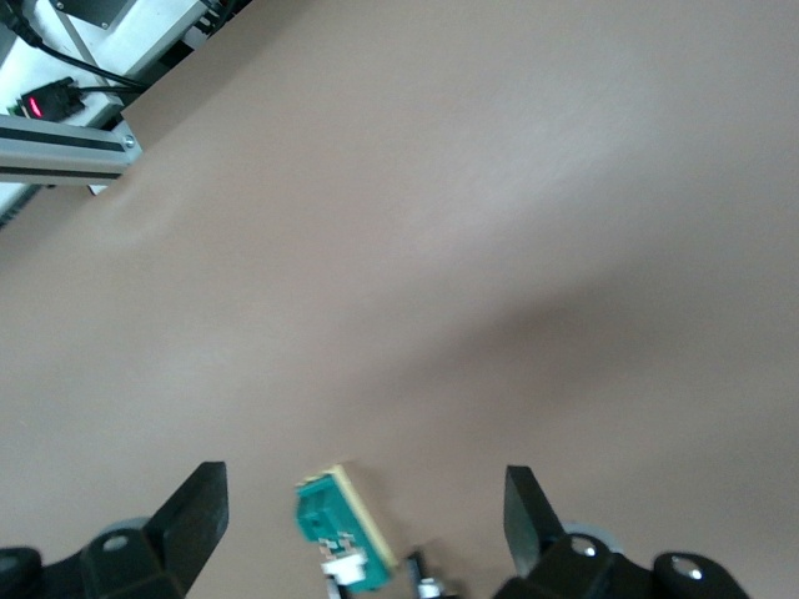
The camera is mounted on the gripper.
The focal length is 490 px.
The load switch at (338, 524) sideways from the fingers: how far? Answer in centimeters.
Answer:
left: 4.5 centimetres
Along the approach direction, how far is the load switch at (338, 524) past the fingertips? Answer in centimeters.
Answer:
26.1 centimetres
